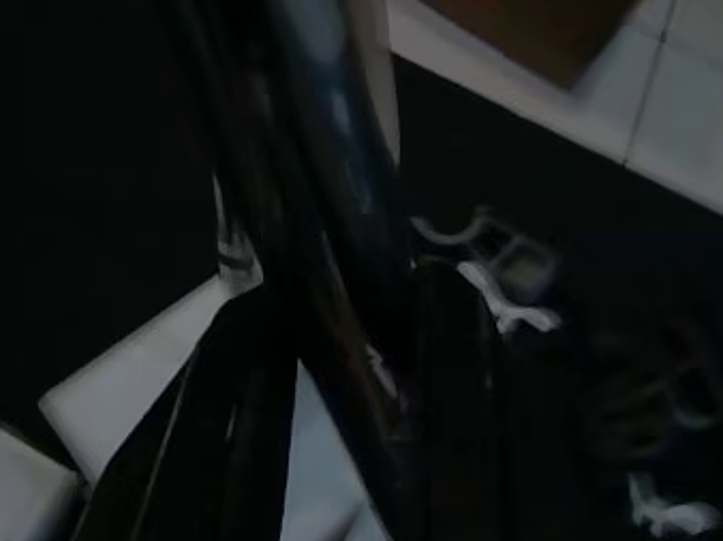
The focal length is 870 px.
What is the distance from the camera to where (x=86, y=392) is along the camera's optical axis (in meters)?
0.57

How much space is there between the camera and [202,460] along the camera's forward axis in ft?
0.25

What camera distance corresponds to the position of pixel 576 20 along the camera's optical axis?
0.72 metres

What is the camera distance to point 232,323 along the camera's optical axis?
9.6cm

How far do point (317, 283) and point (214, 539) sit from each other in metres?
0.03

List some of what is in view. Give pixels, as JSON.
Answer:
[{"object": "dark metal pole", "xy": [285, 71]}]

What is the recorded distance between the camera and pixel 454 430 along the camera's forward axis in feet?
0.24

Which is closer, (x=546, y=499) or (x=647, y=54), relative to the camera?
(x=546, y=499)

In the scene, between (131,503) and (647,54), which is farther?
(647,54)

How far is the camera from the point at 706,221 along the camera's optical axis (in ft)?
2.58

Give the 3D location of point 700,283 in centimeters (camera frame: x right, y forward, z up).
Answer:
(30.9, 76.0, -1.2)

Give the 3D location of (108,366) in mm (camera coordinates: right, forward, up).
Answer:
(-161, 573, -61)

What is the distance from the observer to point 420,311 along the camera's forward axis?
0.09 meters

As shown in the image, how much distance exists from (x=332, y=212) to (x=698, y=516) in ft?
2.29

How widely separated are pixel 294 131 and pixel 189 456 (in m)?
0.03

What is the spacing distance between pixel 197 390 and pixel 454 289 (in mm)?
28

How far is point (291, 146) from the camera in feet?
0.24

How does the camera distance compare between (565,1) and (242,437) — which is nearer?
(242,437)
